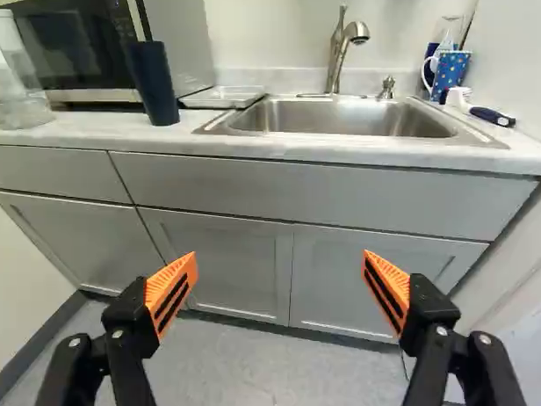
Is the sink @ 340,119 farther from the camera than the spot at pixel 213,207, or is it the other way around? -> the sink @ 340,119
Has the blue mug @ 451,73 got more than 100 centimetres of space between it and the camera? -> no
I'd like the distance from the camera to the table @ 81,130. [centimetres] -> 52.5 centimetres
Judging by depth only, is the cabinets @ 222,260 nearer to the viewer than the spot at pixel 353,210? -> no
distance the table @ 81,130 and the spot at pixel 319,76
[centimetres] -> 80.5 centimetres
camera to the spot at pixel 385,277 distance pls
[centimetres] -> 13.6 centimetres
